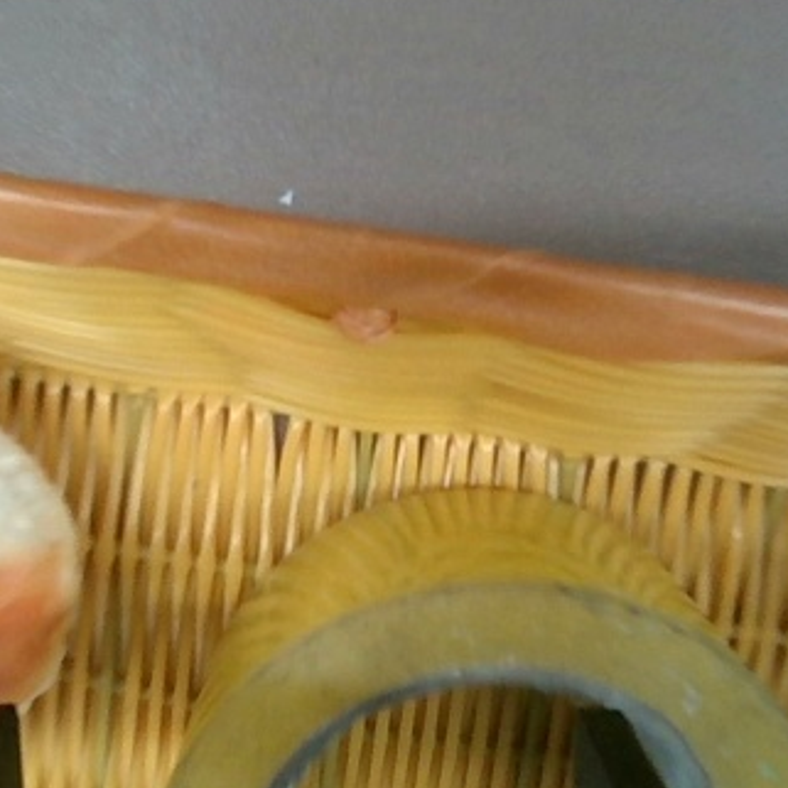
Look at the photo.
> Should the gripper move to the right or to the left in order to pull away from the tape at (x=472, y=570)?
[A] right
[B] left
[B]
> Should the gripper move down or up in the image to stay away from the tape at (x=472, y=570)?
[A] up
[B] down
[B]
